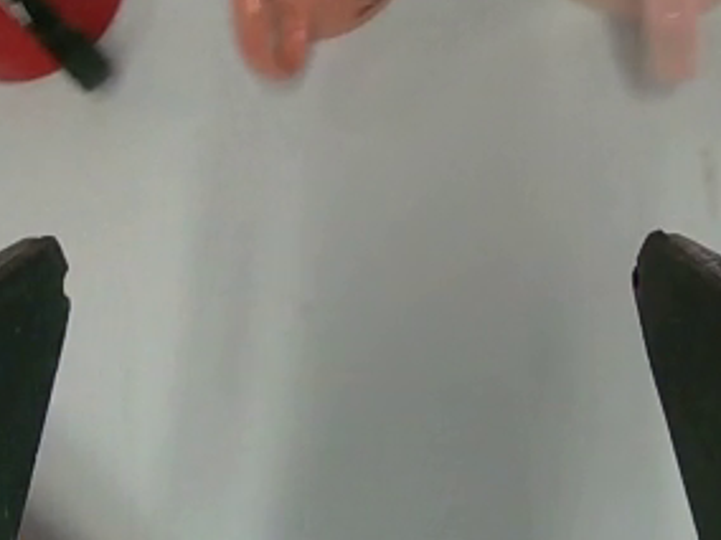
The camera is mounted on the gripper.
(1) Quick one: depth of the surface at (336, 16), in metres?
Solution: 0.356 m
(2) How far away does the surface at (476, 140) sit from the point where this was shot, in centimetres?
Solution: 34.1 cm
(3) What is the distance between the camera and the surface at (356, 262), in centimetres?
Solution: 33.9 cm
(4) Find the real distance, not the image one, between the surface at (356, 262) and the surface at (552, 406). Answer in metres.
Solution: 0.080 m
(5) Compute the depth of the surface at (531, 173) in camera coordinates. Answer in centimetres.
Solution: 33.3 cm
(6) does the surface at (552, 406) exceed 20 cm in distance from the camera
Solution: yes
